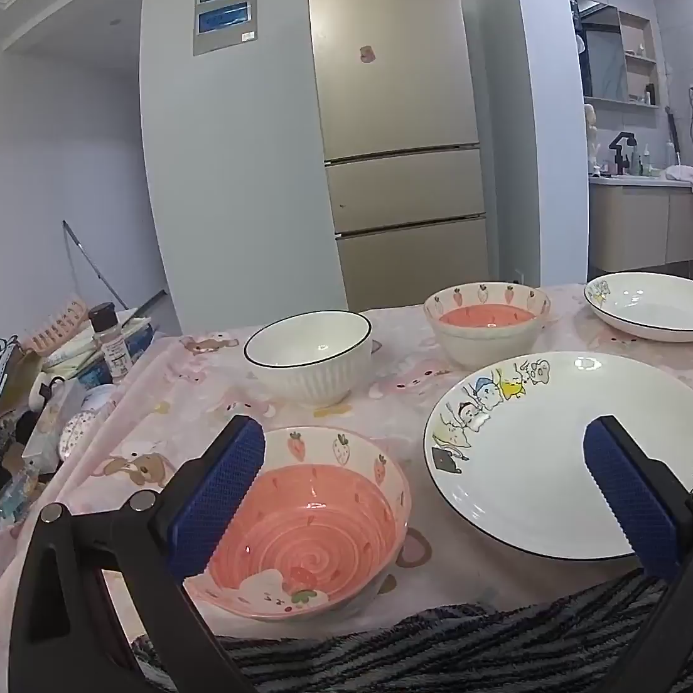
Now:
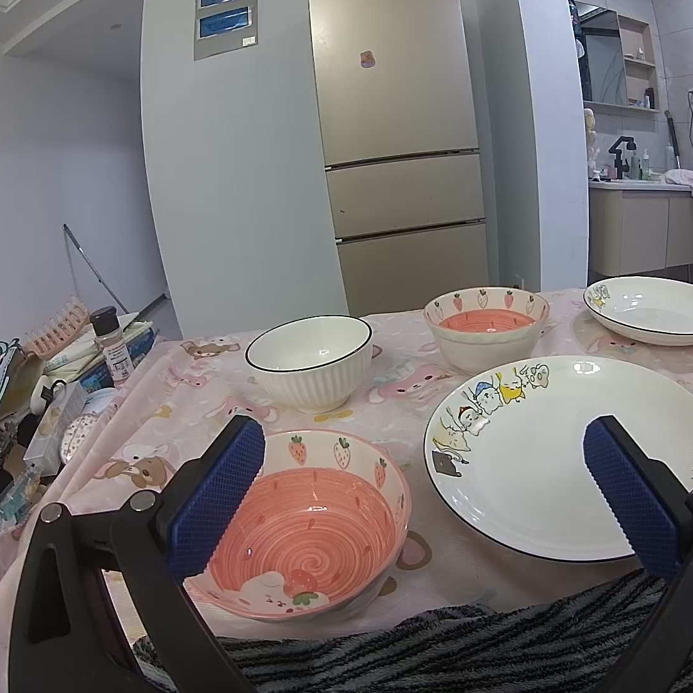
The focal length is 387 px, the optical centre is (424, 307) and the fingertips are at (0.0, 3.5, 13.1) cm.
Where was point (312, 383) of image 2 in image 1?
[311, 379]
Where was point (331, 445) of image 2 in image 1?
[330, 442]
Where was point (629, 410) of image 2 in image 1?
[630, 407]
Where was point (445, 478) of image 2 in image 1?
[445, 475]
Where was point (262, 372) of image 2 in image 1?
[261, 368]
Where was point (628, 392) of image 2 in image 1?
[629, 389]
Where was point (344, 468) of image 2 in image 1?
[343, 465]
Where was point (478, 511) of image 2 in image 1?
[479, 508]
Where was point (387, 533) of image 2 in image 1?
[387, 531]
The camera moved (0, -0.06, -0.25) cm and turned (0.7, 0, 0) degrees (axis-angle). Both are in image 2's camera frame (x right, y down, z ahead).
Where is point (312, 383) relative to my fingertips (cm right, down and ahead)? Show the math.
Same point in image 1: (311, 379)
Lens distortion: small
Corrected for the turn = (311, 379) rotated by (-0.7, 0, 0) degrees = (311, 384)
Parallax in x = 311 − 312 = -1 px, too small to triangulate
Estimated depth ≈ 29.2 cm
Right of the camera ≈ -8.9 cm
Down from the camera ≈ 6.0 cm
Offset = (right, down, depth) − fingertips = (-8.9, 6.0, 29.2) − (0.0, 3.5, 13.1) = (-8.9, 2.5, 16.1) cm
Would closing now pinch that exact spot? no
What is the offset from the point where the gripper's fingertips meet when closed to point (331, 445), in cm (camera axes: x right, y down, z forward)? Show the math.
Same point in image 1: (330, 442)
Lens distortion: small
Corrected for the turn = (330, 442) rotated by (-0.7, 0, 0) degrees = (330, 447)
Parallax in y = 447 − 445 = 2 px, too small to triangulate
Estimated depth ≈ 20.9 cm
Right of the camera ≈ -5.4 cm
Down from the camera ≈ 8.0 cm
Offset = (right, down, depth) − fingertips = (-5.4, 8.0, 20.9) − (0.0, 3.5, 13.1) = (-5.4, 4.5, 7.8) cm
Would closing now pinch that exact spot? no
